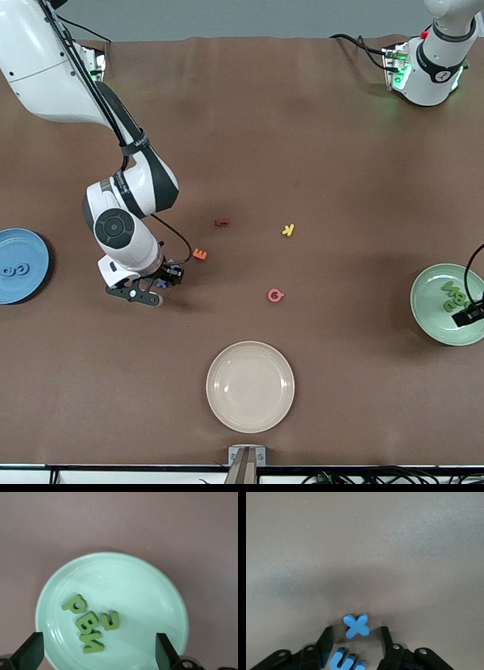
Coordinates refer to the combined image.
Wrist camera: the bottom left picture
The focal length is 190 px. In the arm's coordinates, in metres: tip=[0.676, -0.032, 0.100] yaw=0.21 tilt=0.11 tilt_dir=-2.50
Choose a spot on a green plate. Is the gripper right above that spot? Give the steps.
Green plate: at (159, 589)
Spot straight below the gripper: (111, 606)
Error right in the picture ≈ 0.064 m
Error up in the picture ≈ 0.026 m
Picture right, in the arm's axes = (cos(yaw), sin(yaw)) = (cos(0.21), sin(0.21)) = (0.978, 0.208)
Picture up, in the arm's axes = (-sin(yaw), cos(yaw)) = (-0.208, 0.978)
Move = error right · picture right + error up · picture up = 0.064 · (0.978, 0.208) + 0.026 · (-0.208, 0.978) = (0.057, 0.039) m
Target = tip + move = (0.676, -0.032) + (0.057, 0.039) = (0.733, 0.007) m
Length of the move = √(0.057² + 0.039²) = 0.069 m
Lined up (within 0.02 m)? 0.069 ≥ 0.02, so no
